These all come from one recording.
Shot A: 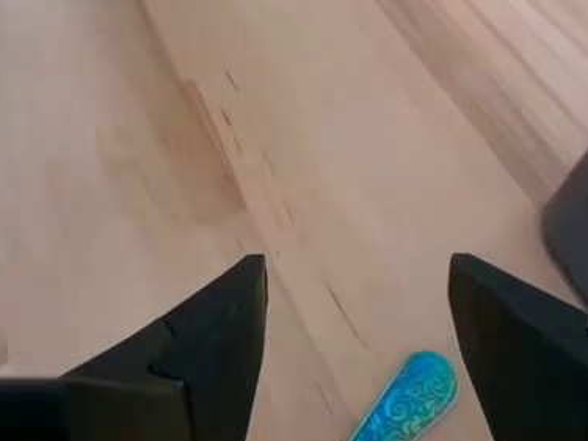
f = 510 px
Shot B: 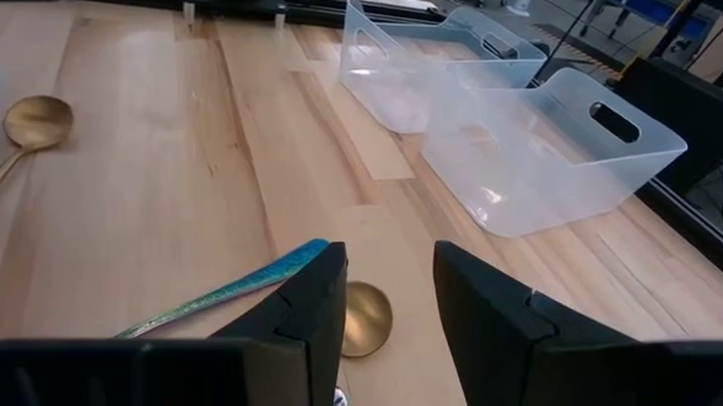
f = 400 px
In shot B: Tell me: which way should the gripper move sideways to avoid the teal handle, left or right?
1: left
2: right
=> 2
